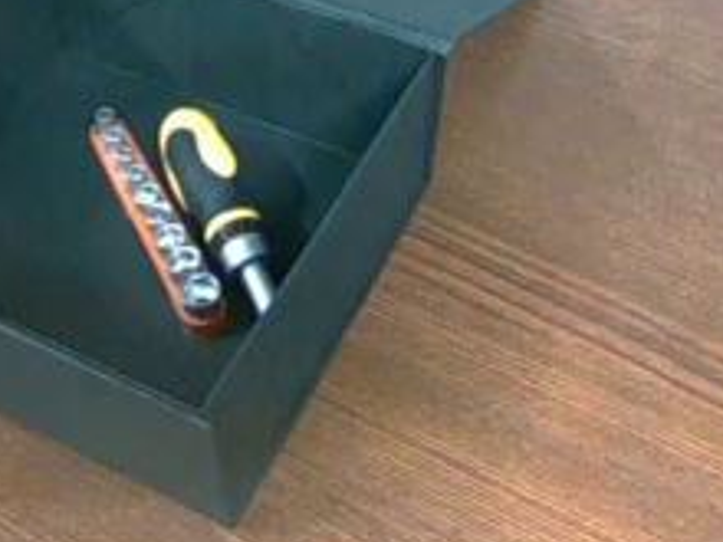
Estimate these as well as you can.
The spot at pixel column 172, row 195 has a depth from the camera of four hundred sixty-seven millimetres.
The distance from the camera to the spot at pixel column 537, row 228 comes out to four hundred sixty-nine millimetres.
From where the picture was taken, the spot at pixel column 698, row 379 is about four hundred twenty-eight millimetres away.
